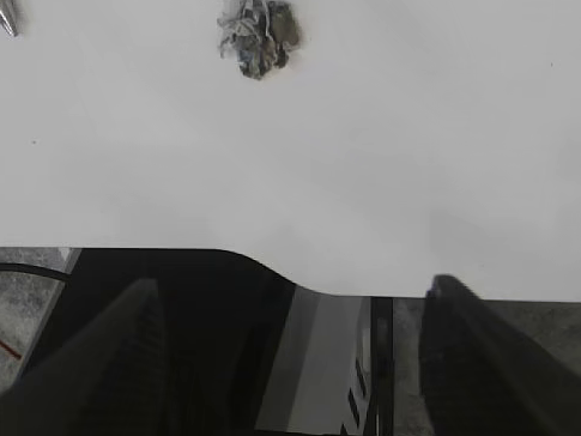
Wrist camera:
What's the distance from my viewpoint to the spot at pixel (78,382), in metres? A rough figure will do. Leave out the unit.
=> 0.08
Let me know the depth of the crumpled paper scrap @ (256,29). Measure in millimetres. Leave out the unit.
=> 239
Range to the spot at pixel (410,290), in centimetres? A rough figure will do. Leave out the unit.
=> 30
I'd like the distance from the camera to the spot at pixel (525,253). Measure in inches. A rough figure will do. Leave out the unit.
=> 11
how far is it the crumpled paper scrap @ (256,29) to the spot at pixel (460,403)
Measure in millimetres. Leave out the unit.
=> 181
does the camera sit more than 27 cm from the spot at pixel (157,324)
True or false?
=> False.
